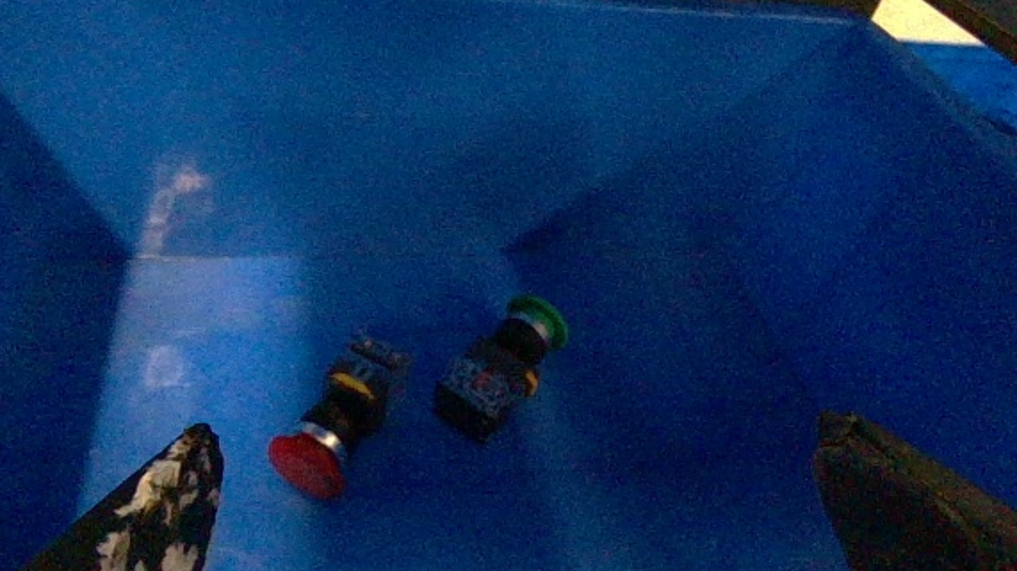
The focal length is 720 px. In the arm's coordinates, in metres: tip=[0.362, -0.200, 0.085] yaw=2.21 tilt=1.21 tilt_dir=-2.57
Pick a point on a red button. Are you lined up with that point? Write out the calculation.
Red button: pixel (332, 424)
Going straight down, the gripper lands: below the picture
Gap right in the picture ≈ -0.032 m
Gap up in the picture ≈ 0.105 m
Picture right, in the arm's axes = (cos(yaw), sin(yaw)) = (cos(2.21), sin(2.21)) = (-0.597, 0.803)
Picture up, in the arm's axes = (-sin(yaw), cos(yaw)) = (-0.803, -0.597)
Move = gap right · picture right + gap up · picture up = -0.032 · (-0.597, 0.803) + 0.105 · (-0.803, -0.597) = (-0.065, -0.088) m
Target = tip + move = (0.362, -0.200) + (-0.065, -0.088) = (0.297, -0.288) m
Distance to move = √((-0.065)² + (-0.088)²) = 0.109 m
Lined up (within 0.02 m)? 0.109 ≥ 0.02, so no
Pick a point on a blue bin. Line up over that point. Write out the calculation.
Blue bin: pixel (325, 143)
Going straight down, the gripper lands: below the picture
Gap right in the picture ≈ -0.050 m
Gap up in the picture ≈ 0.244 m
Picture right, in the arm's axes = (cos(yaw), sin(yaw)) = (cos(2.21), sin(2.21)) = (-0.597, 0.803)
Picture up, in the arm's axes = (-sin(yaw), cos(yaw)) = (-0.803, -0.597)
Move = gap right · picture right + gap up · picture up = -0.050 · (-0.597, 0.803) + 0.244 · (-0.803, -0.597) = (-0.166, -0.186) m
Target = tip + move = (0.362, -0.200) + (-0.166, -0.186) = (0.196, -0.386) m
Distance to move = √((-0.166)² + (-0.186)²) = 0.249 m
Already lined up (within 0.02 m)? 0.249 ≥ 0.02, so no
